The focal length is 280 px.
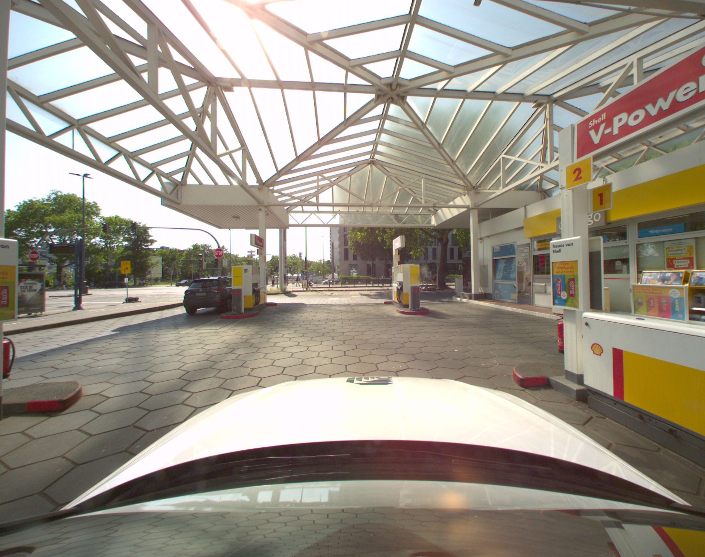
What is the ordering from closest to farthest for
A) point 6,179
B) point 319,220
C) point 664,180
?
point 6,179
point 664,180
point 319,220

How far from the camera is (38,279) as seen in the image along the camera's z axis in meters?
13.8

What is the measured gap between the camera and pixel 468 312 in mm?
10637

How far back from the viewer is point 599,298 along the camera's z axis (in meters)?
3.26

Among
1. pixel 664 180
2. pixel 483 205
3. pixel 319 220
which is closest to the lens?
pixel 664 180

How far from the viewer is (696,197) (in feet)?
18.7

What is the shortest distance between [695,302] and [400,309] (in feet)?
29.5

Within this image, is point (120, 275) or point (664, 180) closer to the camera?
point (664, 180)

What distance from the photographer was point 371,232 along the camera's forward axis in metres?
26.1

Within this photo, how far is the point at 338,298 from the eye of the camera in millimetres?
18483

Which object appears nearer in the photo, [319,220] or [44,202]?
[319,220]

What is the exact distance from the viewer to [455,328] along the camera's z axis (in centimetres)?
741

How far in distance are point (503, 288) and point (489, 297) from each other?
135 cm

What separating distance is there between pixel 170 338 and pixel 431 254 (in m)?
76.3

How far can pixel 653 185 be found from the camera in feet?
21.4

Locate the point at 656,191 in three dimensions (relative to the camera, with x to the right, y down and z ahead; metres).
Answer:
(7.49, -2.12, 6.46)

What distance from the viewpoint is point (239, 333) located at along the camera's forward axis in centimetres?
741

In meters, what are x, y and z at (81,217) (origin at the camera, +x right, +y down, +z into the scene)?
(-51.00, -11.50, 54.74)

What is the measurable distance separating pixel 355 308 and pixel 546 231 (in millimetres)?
8189

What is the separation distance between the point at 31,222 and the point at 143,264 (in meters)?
17.6

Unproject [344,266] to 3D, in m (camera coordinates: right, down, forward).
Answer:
(-2.21, -3.37, 77.45)

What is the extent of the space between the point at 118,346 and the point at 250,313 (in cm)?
426

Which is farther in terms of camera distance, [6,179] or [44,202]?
[44,202]
